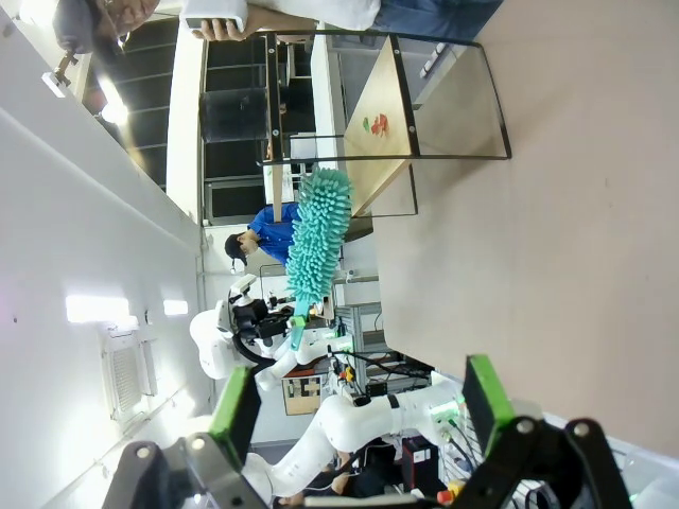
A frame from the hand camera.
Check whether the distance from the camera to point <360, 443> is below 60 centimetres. no
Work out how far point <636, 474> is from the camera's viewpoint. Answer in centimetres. 37.8 centimetres
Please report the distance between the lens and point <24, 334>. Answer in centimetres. 151.1 centimetres
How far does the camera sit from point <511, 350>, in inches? 21.5 inches
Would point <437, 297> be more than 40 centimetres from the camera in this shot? yes
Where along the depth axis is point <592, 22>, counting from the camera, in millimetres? 289 millimetres
